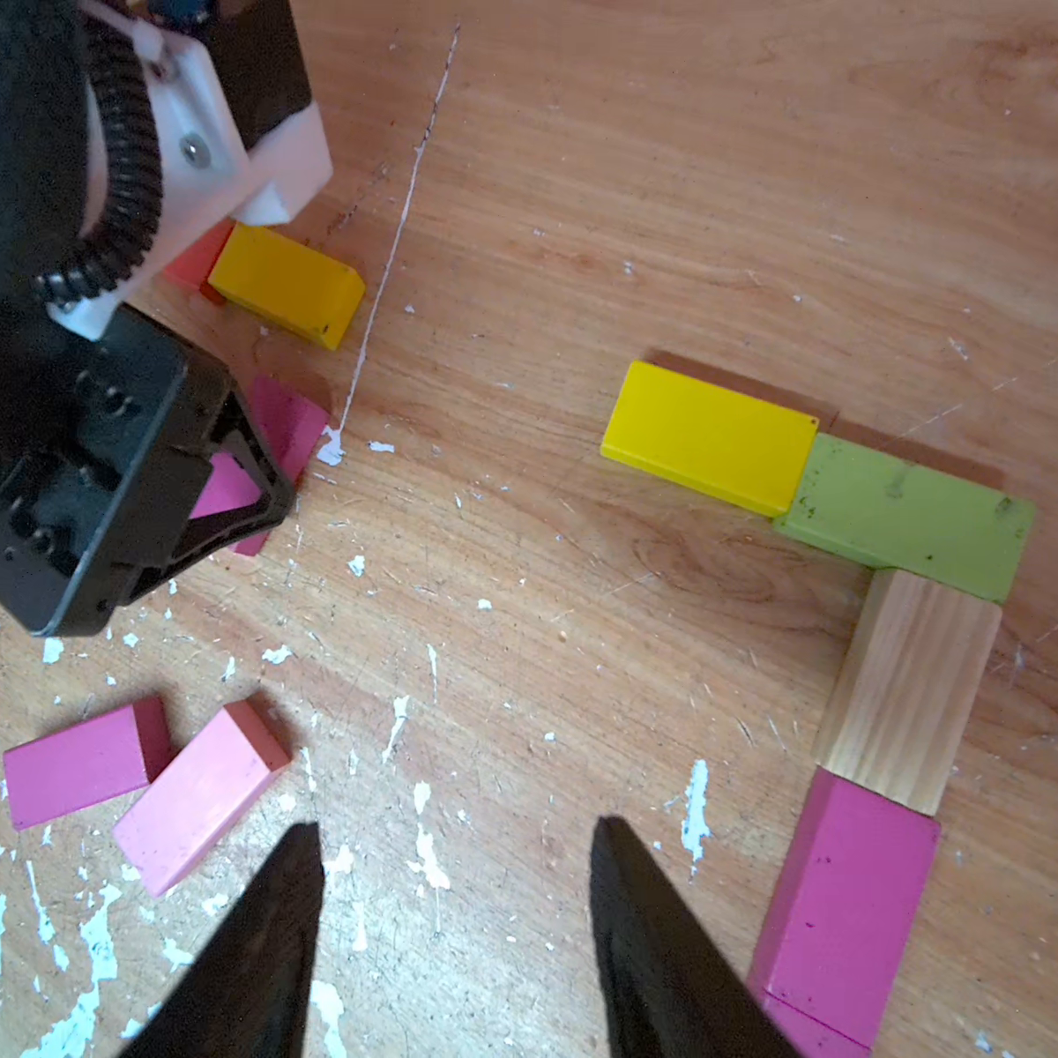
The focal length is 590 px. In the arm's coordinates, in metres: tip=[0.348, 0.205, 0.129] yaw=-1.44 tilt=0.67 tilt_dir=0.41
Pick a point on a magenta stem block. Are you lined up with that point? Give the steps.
Magenta stem block: pixel (844, 905)
Where the gripper would land if lowered vertically: (534, 739)
Offset right in the image ≈ 0.089 m
Offset up in the image ≈ -0.038 m
Image right, in the arm's axes = (cos(yaw), sin(yaw)) = (cos(-1.44), sin(-1.44)) = (0.130, -0.991)
Image up, in the arm's axes = (-sin(yaw), cos(yaw)) = (0.991, 0.130)
Move = offset right × image right + offset up × image up = 0.089 × (0.130, -0.991) + (-0.038) × (0.991, 0.130) = (-0.026, -0.093) m
Target = tip + move = (0.348, 0.205) + (-0.026, -0.093) = (0.322, 0.112) m
Distance to move = √((-0.026)² + (-0.093)²) = 0.097 m
Lined up (within 0.02 m)? 0.097 ≥ 0.02, so no
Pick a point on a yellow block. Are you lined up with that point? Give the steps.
Yellow block: pixel (708, 434)
Where the gripper would land if lowered vertically: (534, 739)
Offset right in the image ≈ 0.059 m
Offset up in the image ≈ 0.093 m
Image right, in the arm's axes = (cos(yaw), sin(yaw)) = (cos(-1.44), sin(-1.44)) = (0.130, -0.991)
Image up, in the arm's axes = (-sin(yaw), cos(yaw)) = (0.991, 0.130)
Move = offset right × image right + offset up × image up = 0.059 × (0.130, -0.991) + 0.093 × (0.991, 0.130) = (0.100, -0.046) m
Target = tip + move = (0.348, 0.205) + (0.100, -0.046) = (0.448, 0.159) m
Distance to move = √(0.100² + (-0.046)²) = 0.110 m
Lined up (within 0.02 m)? 0.110 ≥ 0.02, so no
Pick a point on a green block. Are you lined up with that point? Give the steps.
Green block: pixel (905, 511)
Where the gripper would land if lowered vertically: (534, 739)
Offset right in the image ≈ 0.114 m
Offset up in the image ≈ 0.068 m
Image right, in the arm's axes = (cos(yaw), sin(yaw)) = (cos(-1.44), sin(-1.44)) = (0.130, -0.991)
Image up, in the arm's axes = (-sin(yaw), cos(yaw)) = (0.991, 0.130)
Move = offset right × image right + offset up × image up = 0.114 × (0.130, -0.991) + 0.068 × (0.991, 0.130) = (0.082, -0.104) m
Target = tip + move = (0.348, 0.205) + (0.082, -0.104) = (0.430, 0.101) m
Distance to move = √(0.082² + (-0.104)²) = 0.132 m
Lined up (within 0.02 m)? 0.132 ≥ 0.02, so no
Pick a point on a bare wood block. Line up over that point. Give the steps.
Bare wood block: pixel (909, 689)
Where the gripper would land if lowered vertically: (534, 739)
Offset right in the image ≈ 0.110 m
Offset up in the image ≈ 0.019 m
Image right, in the arm's axes = (cos(yaw), sin(yaw)) = (cos(-1.44), sin(-1.44)) = (0.130, -0.991)
Image up, in the arm's axes = (-sin(yaw), cos(yaw)) = (0.991, 0.130)
Move = offset right × image right + offset up × image up = 0.110 × (0.130, -0.991) + 0.019 × (0.991, 0.130) = (0.033, -0.107) m
Target = tip + move = (0.348, 0.205) + (0.033, -0.107) = (0.381, 0.098) m
Distance to move = √(0.033² + (-0.107)²) = 0.112 m
Lined up before moving (within 0.02 m)? 0.112 ≥ 0.02, so no
